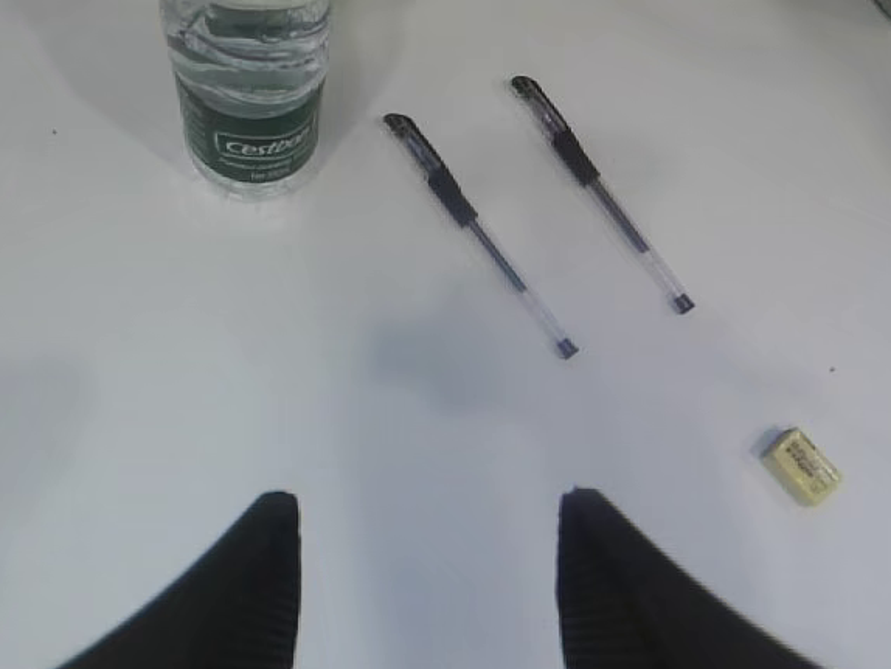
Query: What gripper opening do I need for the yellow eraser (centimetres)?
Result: Probably around 3.4cm.
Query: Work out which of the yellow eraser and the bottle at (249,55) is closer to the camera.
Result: Pretty sure it's the bottle.
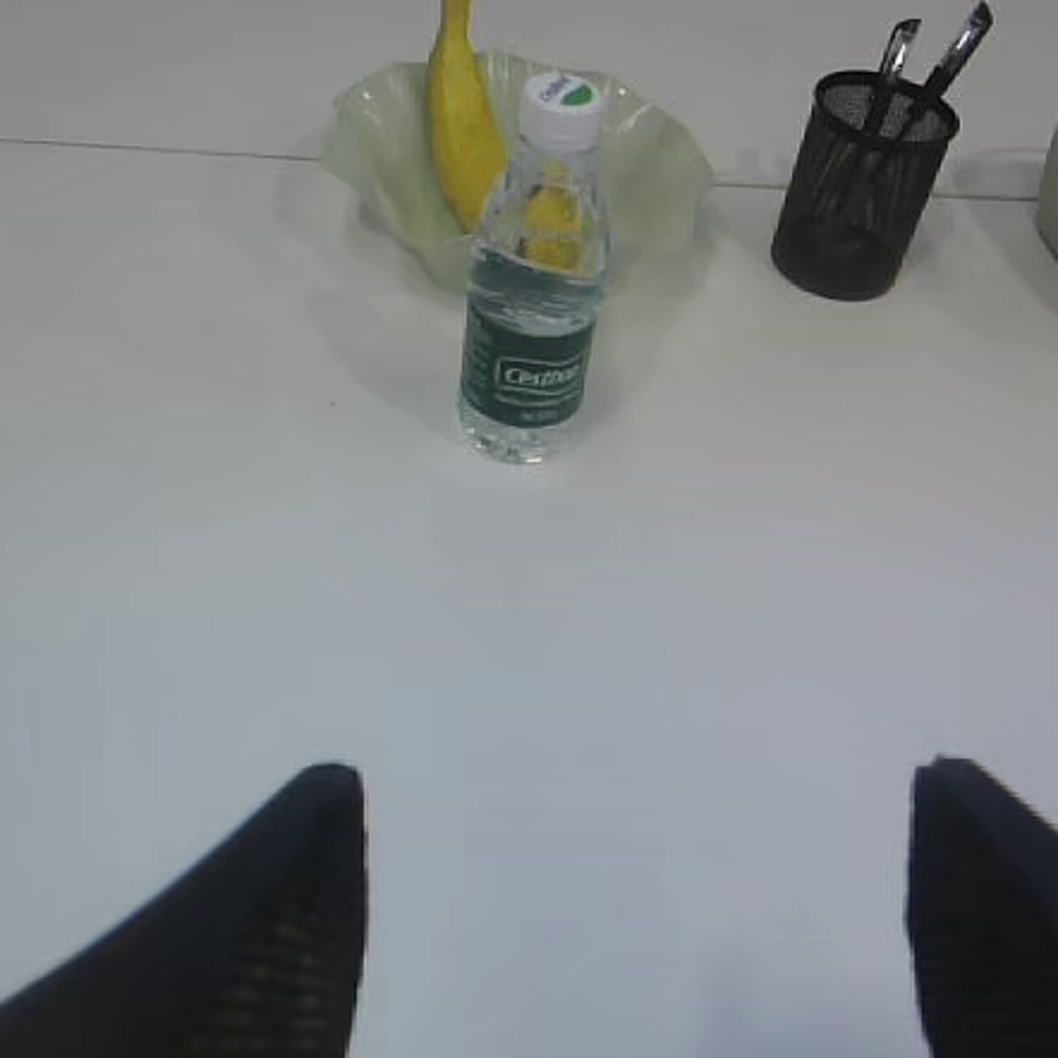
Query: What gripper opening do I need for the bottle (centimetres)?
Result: Probably around 5.7cm.
